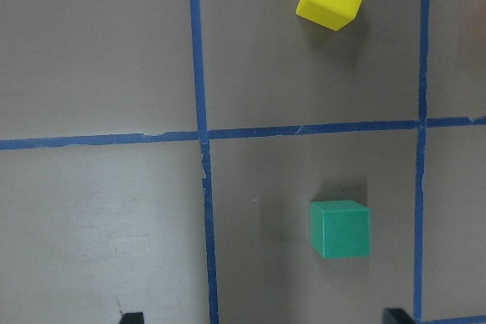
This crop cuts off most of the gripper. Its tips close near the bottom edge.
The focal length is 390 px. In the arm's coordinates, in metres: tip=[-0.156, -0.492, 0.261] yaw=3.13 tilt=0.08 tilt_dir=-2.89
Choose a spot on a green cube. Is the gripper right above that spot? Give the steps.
Green cube: pixel (341, 227)
Going straight down, the gripper lands at: (223, 210)
Gap right in the picture ≈ 0.114 m
Gap up in the picture ≈ -0.014 m
Picture right, in the arm's axes = (cos(yaw), sin(yaw)) = (cos(3.13), sin(3.13)) = (-1.000, 0.012)
Picture up, in the arm's axes = (-sin(yaw), cos(yaw)) = (-0.012, -1.000)
Move = gap right × picture right + gap up × picture up = 0.114 × (-1.000, 0.012) + (-0.014) × (-0.012, -1.000) = (-0.114, 0.015) m
Target = tip + move = (-0.156, -0.492) + (-0.114, 0.015) = (-0.270, -0.477) m
Distance to move = √((-0.114)² + 0.015²) = 0.115 m
Lined up (within 0.02 m)? 0.115 ≥ 0.02, so no
